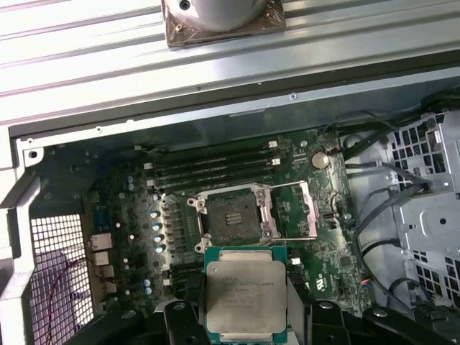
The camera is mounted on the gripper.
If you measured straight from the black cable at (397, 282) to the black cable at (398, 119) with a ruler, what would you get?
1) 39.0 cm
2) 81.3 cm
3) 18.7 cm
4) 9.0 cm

3

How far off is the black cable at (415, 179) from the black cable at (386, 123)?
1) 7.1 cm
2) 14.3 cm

1

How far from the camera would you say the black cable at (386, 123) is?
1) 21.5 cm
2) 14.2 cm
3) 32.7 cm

3

